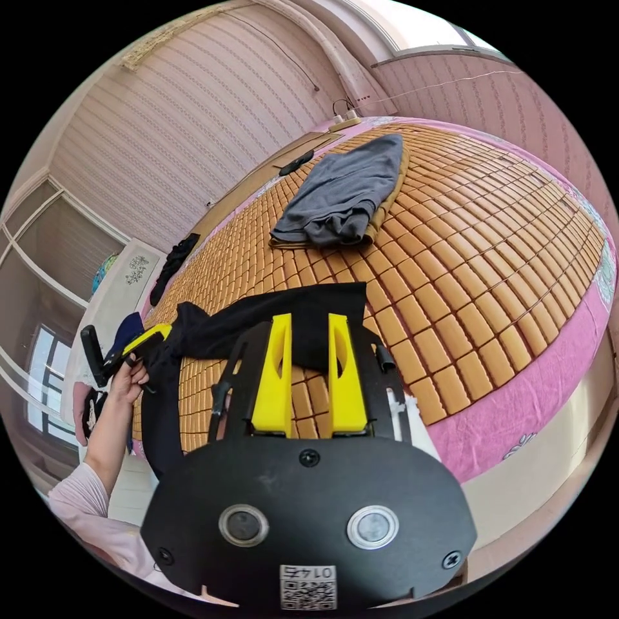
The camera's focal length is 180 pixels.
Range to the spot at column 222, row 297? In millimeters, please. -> 455 millimeters
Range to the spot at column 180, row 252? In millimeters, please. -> 1059 millimeters
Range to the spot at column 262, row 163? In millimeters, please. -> 1321 millimeters
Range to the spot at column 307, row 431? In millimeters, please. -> 188 millimeters
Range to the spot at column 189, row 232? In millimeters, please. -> 1719 millimeters
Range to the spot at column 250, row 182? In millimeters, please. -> 1066 millimeters
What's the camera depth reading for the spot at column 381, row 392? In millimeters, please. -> 67 millimeters
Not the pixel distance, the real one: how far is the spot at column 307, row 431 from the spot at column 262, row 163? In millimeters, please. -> 1970 millimeters
